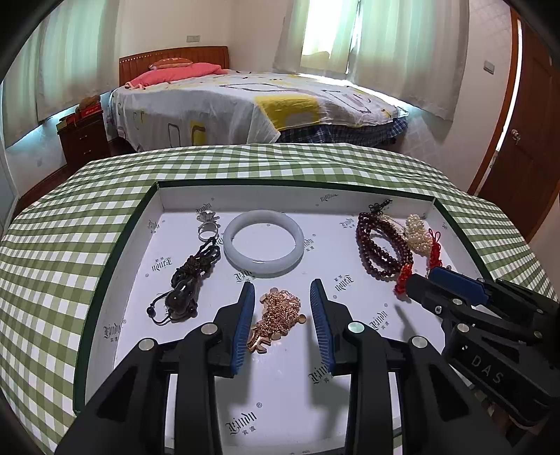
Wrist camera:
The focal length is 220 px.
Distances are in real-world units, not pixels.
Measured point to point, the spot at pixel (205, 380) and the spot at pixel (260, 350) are 7 cm apart.
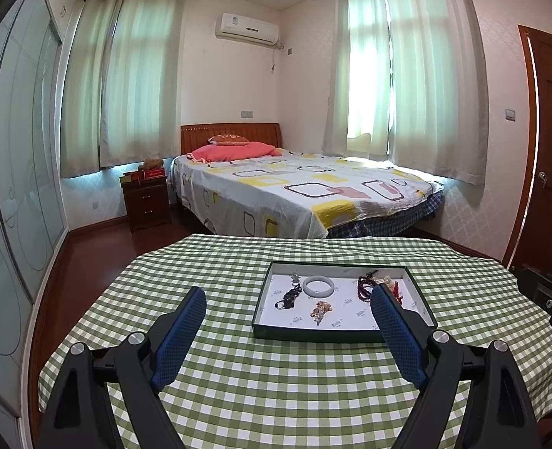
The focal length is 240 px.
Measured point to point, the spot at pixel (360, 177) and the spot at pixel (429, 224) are 89 cm apart.
